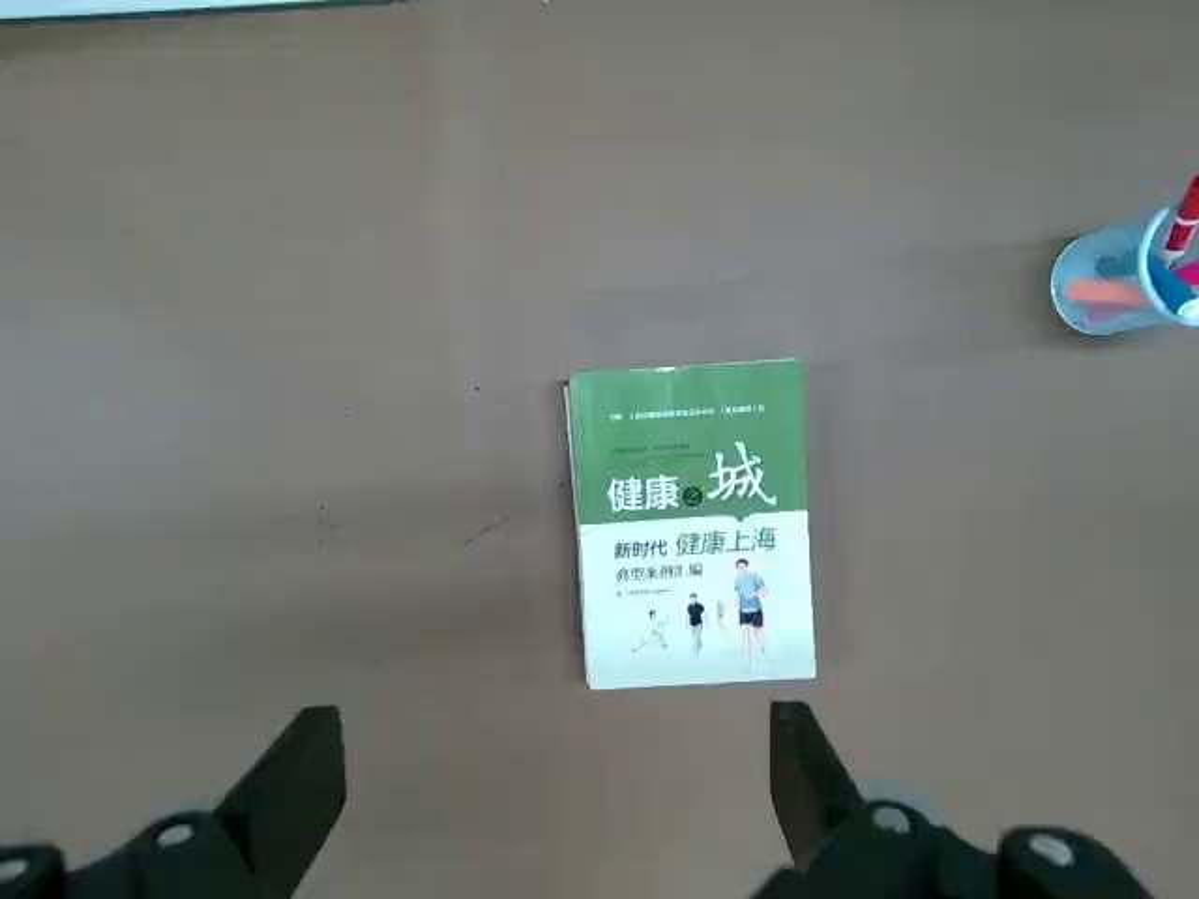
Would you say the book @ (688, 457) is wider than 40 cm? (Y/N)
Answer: N
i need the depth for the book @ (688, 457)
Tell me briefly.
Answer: Approximately 54.1 cm.
